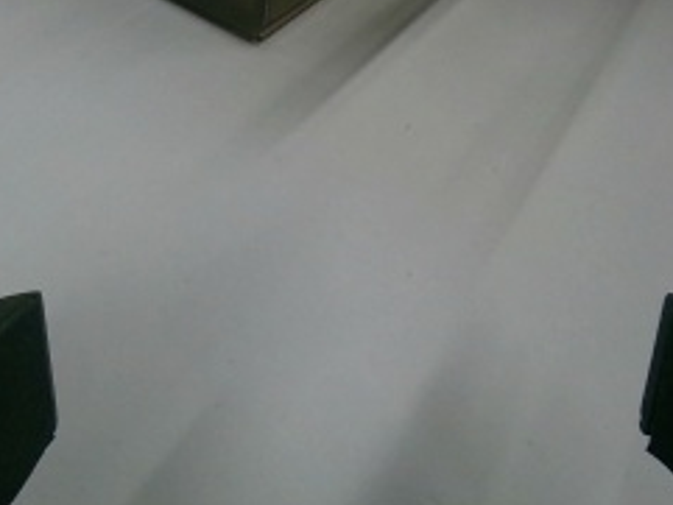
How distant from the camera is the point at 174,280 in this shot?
0.15 meters

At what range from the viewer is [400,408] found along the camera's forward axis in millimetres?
141

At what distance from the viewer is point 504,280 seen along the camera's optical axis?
0.562 feet

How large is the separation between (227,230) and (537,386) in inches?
3.49

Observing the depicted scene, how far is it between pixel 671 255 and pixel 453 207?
2.68 inches

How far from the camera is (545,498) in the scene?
0.443 ft

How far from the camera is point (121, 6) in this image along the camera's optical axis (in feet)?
0.70

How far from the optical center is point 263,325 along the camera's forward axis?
147 mm

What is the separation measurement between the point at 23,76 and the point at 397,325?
0.14 meters

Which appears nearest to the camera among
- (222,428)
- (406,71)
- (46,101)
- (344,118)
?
(222,428)

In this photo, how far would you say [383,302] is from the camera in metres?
0.16

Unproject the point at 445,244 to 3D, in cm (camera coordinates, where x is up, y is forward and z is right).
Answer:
(0.2, 17.5, 3.1)

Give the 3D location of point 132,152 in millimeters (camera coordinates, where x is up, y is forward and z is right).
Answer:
(29, 173, -59)

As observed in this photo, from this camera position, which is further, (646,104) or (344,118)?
(646,104)

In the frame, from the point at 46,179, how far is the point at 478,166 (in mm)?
130

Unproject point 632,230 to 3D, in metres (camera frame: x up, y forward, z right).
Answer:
(0.007, 0.194, 0.091)

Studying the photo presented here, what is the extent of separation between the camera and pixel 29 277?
0.465 feet

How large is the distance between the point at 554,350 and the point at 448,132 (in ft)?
0.27

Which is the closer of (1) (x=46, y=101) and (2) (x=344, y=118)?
(1) (x=46, y=101)

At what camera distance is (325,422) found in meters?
0.14

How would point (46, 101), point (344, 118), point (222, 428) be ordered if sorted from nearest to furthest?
point (222, 428)
point (46, 101)
point (344, 118)

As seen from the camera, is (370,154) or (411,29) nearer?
(370,154)

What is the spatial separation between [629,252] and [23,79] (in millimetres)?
192
